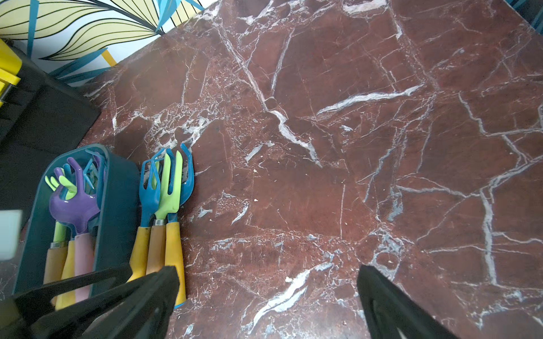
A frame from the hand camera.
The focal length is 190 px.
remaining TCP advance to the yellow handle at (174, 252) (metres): 0.13
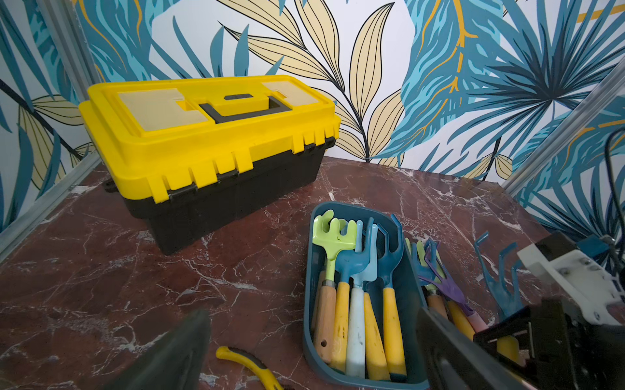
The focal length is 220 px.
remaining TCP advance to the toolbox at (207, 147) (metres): 0.19
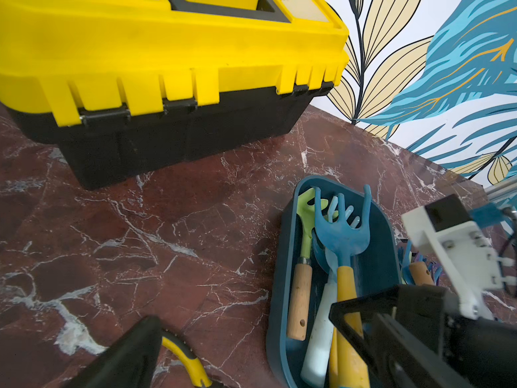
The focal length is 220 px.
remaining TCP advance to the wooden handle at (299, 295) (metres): 0.12
